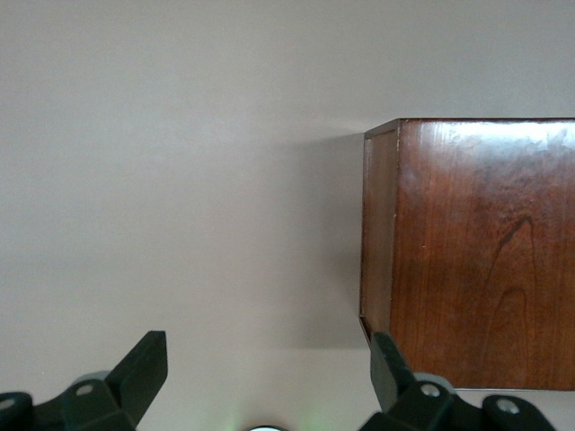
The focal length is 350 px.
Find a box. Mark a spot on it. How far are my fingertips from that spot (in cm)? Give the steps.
Where the fingertips would meet: at (268, 350), depth ≈ 16.4 cm
Box: at (475, 252), depth ≈ 42.2 cm
Forward = object depth − fingertip depth = 42.2 − 16.4 = 25.8 cm
Right of the fingertips ≈ 23.7 cm
Down from the fingertips ≈ -2.1 cm
Distance = √(forward² + right² + down²) = √(25.8² + 23.7² + (-2.1)²) = 35.1 cm
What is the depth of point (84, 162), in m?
0.627
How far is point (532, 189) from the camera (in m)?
0.409
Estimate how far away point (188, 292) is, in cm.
66.1
